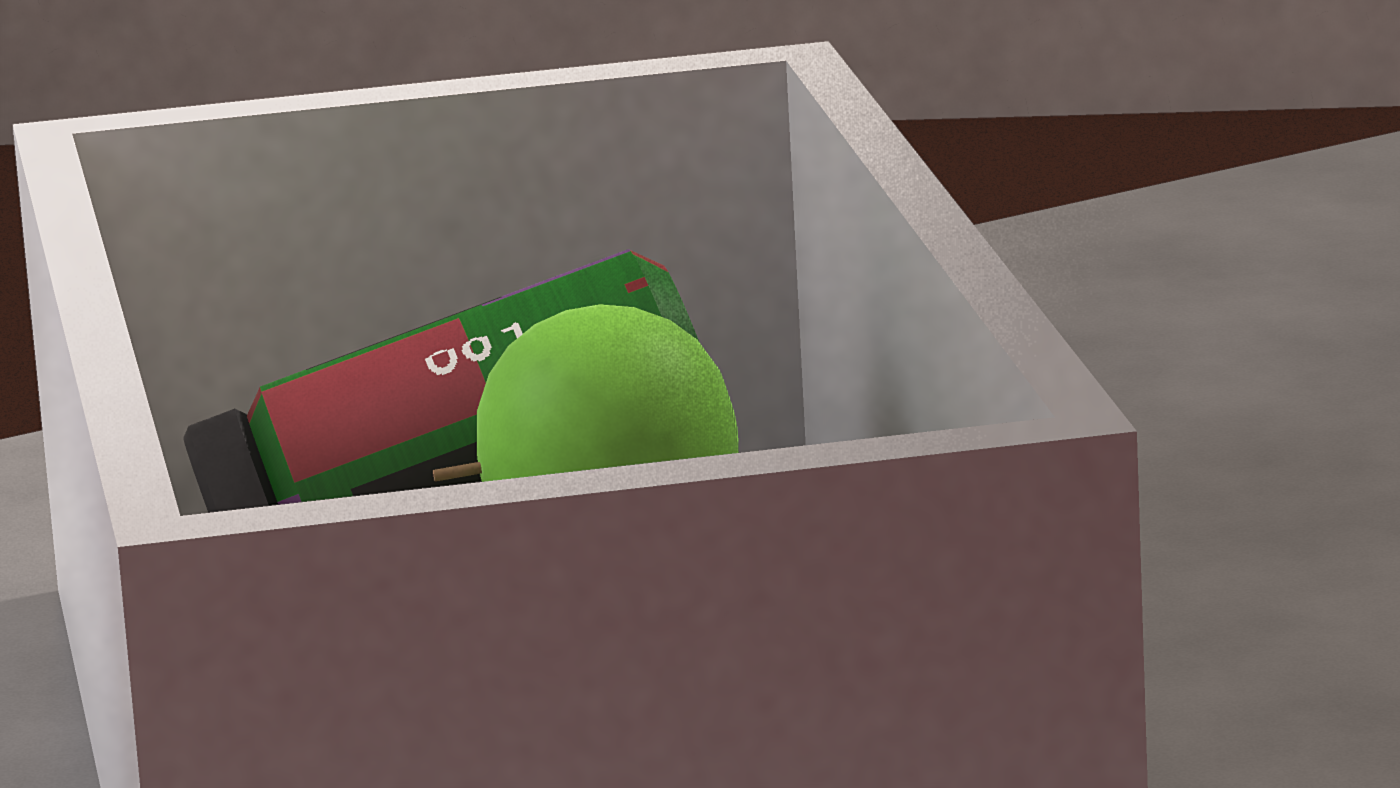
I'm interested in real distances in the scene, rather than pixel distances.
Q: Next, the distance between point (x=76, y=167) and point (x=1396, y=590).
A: 0.33 metres.
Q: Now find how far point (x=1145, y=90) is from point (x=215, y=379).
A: 3.23 metres.
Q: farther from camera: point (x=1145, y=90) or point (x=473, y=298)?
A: Point (x=1145, y=90).
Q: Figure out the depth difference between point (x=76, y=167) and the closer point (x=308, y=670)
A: 0.23 metres.
